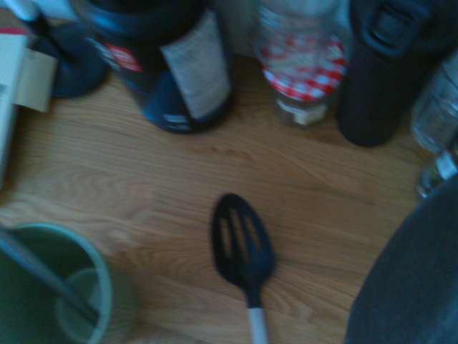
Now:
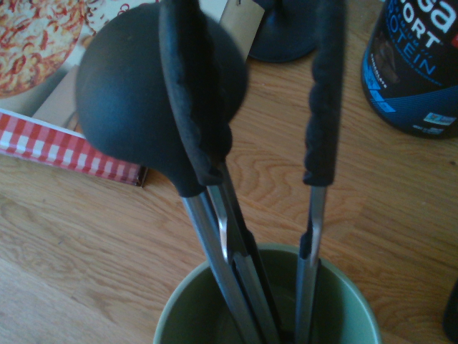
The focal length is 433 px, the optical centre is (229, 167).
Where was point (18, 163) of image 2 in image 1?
out of view
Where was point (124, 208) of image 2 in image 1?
out of view
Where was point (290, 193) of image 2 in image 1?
[99, 197]
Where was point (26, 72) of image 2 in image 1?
out of view
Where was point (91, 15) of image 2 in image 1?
out of view
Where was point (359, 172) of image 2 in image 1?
[150, 168]
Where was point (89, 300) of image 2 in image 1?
out of view
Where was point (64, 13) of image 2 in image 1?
out of view
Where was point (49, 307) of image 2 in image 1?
out of view
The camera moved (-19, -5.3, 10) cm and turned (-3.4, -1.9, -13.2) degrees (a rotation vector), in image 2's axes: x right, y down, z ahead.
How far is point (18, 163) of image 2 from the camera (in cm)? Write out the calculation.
In image 1: out of view, so can't triangulate
Depth by eye: about 42.9 cm
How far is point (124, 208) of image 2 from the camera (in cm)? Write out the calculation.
In image 1: out of view, so can't triangulate
Depth by eye: about 41.1 cm
